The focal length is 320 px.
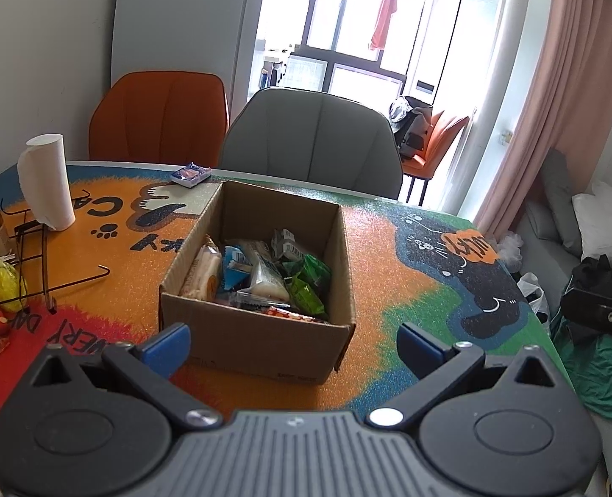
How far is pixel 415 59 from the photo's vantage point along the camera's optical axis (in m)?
2.623

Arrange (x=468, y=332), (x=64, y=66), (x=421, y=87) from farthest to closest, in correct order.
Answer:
(x=421, y=87)
(x=64, y=66)
(x=468, y=332)

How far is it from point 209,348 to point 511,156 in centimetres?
199.4

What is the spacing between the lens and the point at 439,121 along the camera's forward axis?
73.99 inches

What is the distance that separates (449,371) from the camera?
0.077 m

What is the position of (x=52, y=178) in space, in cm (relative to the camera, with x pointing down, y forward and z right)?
(-9.8, 32.6, -34.9)

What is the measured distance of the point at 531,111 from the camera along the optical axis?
1378 mm

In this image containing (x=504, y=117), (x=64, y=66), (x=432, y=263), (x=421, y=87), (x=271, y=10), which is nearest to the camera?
(x=432, y=263)

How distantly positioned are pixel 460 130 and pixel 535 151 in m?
0.525

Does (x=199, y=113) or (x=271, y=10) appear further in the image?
(x=271, y=10)

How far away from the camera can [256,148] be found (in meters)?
0.744

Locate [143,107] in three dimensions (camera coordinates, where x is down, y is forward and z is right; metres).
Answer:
(-0.435, 0.808, -0.493)

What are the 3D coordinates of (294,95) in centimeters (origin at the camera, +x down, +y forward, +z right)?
(-39.5, 75.1, -2.8)

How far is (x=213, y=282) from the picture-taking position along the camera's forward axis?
29.0 centimetres

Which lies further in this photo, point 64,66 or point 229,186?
point 64,66

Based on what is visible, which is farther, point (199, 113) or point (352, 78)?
point (352, 78)

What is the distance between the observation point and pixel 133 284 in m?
0.339

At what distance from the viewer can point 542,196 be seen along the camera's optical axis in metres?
1.687

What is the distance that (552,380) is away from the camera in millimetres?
64

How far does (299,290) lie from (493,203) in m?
1.898

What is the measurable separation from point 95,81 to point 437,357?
1188 millimetres

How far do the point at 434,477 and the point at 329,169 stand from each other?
31.90 inches

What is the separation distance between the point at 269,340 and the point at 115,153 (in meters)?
0.879
